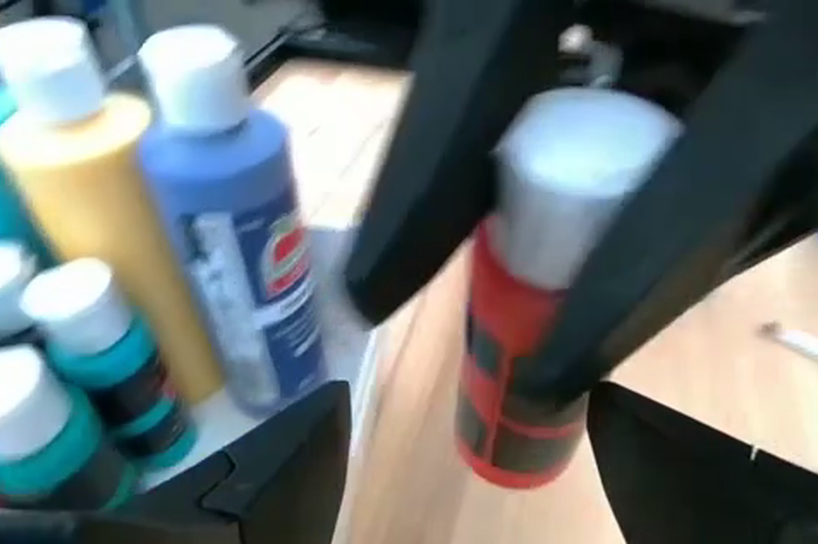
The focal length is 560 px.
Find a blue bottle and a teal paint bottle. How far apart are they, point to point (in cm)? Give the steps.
Blue bottle: pixel (213, 148), depth ≈ 17.4 cm
Teal paint bottle: pixel (102, 350), depth ≈ 19.0 cm
Gap in the image plane ≈ 7.9 cm
Depth gap = 19.0 - 17.4 = 1.6 cm
Distance = √(gap in the image plane² + depth gap²) = √(7.9² + 1.6²) = 8.1 cm
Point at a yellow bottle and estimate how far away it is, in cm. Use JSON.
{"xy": [67, 138], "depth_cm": 17.7}
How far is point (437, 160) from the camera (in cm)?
7.0
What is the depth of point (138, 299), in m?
0.208
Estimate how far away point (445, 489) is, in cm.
24.6
